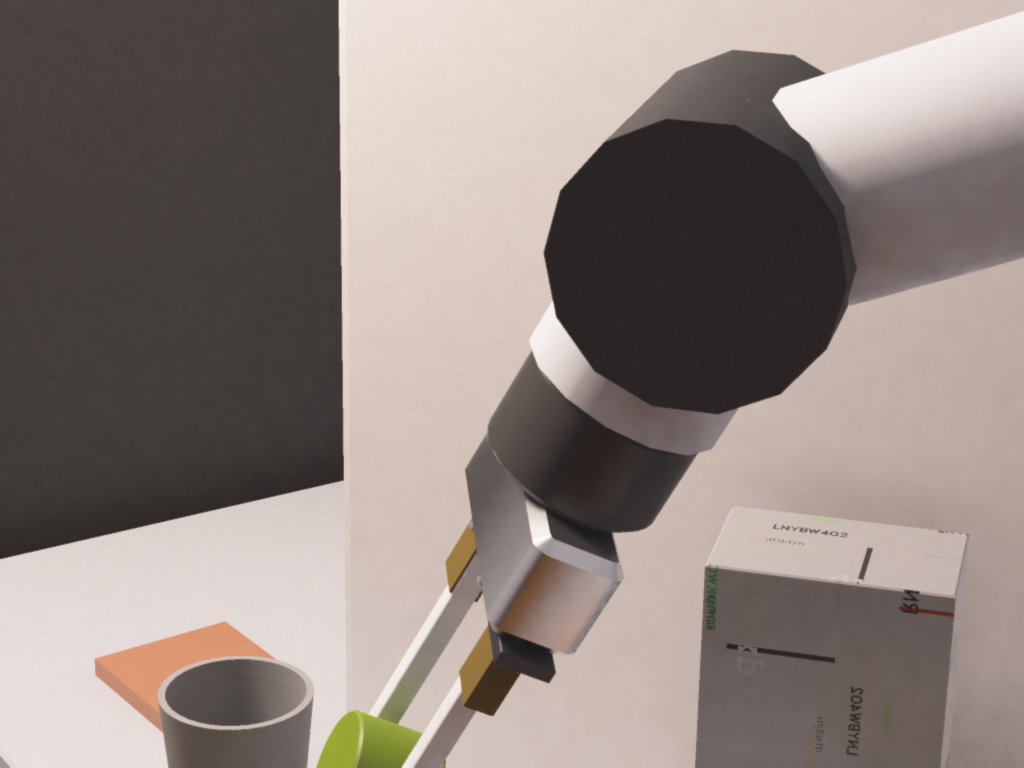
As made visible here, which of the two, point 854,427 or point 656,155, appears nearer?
point 656,155

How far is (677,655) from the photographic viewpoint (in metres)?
1.047

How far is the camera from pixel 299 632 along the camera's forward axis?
1252 mm

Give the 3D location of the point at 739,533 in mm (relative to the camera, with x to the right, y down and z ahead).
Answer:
(94, 61, 951)

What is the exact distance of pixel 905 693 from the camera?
36.14 inches

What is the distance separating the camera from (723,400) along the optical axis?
0.744m

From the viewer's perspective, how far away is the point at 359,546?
108.9 cm

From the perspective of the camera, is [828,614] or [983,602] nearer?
[828,614]

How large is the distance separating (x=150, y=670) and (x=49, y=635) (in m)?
0.086

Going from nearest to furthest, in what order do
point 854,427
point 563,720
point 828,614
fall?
point 828,614, point 854,427, point 563,720

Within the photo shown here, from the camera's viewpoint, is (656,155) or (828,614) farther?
(828,614)

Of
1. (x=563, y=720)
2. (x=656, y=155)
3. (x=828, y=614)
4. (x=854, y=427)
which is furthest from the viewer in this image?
(x=563, y=720)

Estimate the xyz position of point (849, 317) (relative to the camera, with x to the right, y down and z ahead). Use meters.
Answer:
(0.141, -0.028, 0.965)

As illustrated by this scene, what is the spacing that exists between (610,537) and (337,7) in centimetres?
65.3

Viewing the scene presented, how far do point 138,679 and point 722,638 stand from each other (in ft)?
1.223

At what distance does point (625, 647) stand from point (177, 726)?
21.8 centimetres

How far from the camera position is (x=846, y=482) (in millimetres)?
989

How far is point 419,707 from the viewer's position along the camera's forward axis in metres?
1.107

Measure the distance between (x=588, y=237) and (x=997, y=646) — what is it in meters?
0.349

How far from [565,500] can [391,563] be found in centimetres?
30.7

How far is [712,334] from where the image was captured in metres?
0.738

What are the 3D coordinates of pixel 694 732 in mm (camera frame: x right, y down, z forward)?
(83, 159, 1057)

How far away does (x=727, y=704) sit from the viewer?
94.1 centimetres
